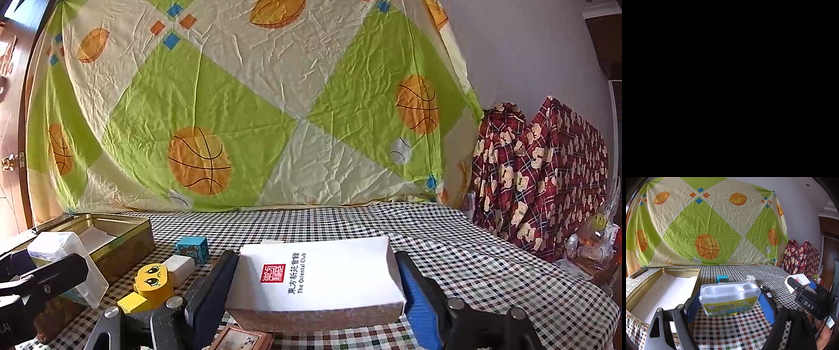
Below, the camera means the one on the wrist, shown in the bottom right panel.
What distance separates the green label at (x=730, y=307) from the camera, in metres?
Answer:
0.095 metres.
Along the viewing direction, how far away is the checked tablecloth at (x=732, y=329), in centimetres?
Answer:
13.3 centimetres.
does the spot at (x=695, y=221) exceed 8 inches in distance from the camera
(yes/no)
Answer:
Yes.
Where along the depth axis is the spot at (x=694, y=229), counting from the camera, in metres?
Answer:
0.408 metres.
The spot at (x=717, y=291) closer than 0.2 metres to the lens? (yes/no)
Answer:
Yes.
